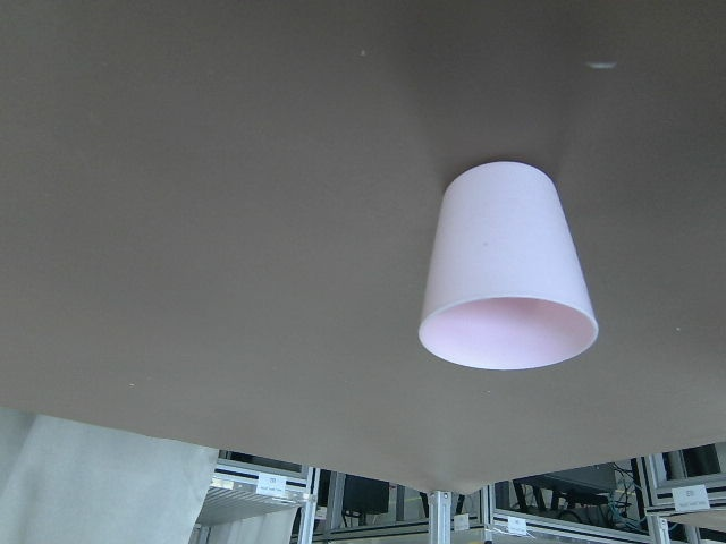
How far is the point at <387, 212> to the point at <455, 136>?
[A] 7 cm
[B] 28 cm
[C] 14 cm
[D] 3 cm
A
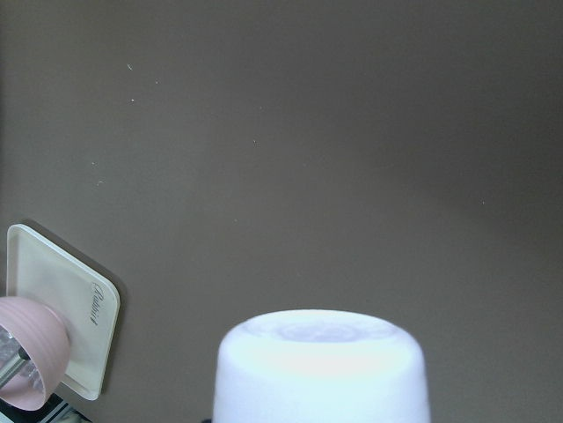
How far is the point at <249, 348> to the point at <154, 262>?
[A] 96 cm
[B] 180 cm
[C] 51 cm
[D] 338 cm
C
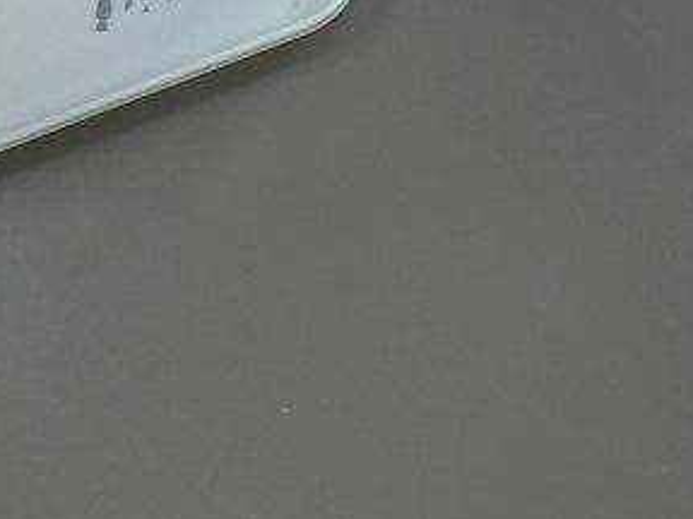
How far is the point at <172, 174> to the point at <169, 289>?
[A] 20 cm
[B] 2 cm
[C] 10 cm
[D] 5 cm
D
